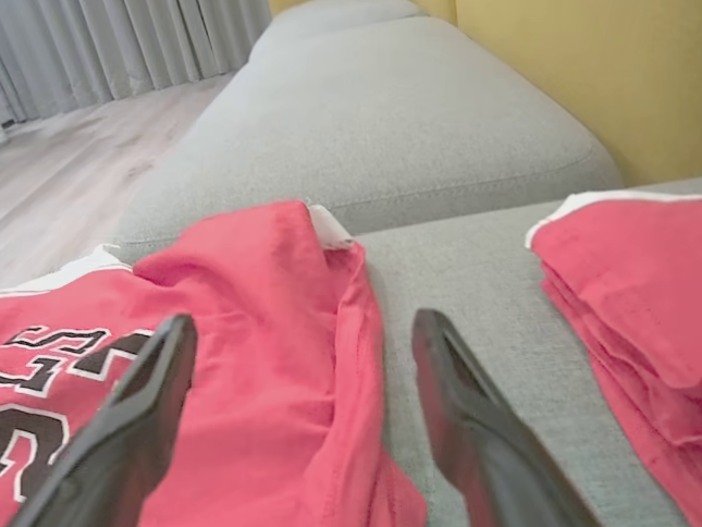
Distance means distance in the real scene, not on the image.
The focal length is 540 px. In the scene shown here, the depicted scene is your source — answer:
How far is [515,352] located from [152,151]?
2.146 m

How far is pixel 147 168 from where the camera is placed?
1.956 m

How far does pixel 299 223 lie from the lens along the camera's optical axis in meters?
0.307

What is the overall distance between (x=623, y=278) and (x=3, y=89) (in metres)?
4.119

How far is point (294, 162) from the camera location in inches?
23.37

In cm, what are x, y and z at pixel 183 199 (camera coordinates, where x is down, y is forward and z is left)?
(-7.1, 58.4, 18.6)

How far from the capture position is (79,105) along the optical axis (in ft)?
11.325

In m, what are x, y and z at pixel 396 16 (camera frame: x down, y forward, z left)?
(-0.681, 1.531, -0.122)

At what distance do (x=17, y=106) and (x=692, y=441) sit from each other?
4.162 m

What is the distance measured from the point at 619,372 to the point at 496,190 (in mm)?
340

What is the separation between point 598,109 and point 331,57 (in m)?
0.541

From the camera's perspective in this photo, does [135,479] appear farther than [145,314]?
No

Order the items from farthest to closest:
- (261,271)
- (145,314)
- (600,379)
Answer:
(145,314), (261,271), (600,379)

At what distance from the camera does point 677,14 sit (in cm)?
50.3

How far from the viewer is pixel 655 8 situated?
0.530 m

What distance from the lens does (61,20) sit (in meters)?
3.207

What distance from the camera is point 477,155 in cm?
54.8

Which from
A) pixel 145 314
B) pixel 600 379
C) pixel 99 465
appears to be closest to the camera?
pixel 99 465

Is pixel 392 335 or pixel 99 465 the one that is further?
pixel 392 335

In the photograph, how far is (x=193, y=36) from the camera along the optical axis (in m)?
3.312

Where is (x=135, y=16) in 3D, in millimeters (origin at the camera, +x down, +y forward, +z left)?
(-1516, 3232, 1324)

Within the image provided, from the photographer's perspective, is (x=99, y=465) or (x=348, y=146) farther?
(x=348, y=146)

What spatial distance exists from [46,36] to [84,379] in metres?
3.809
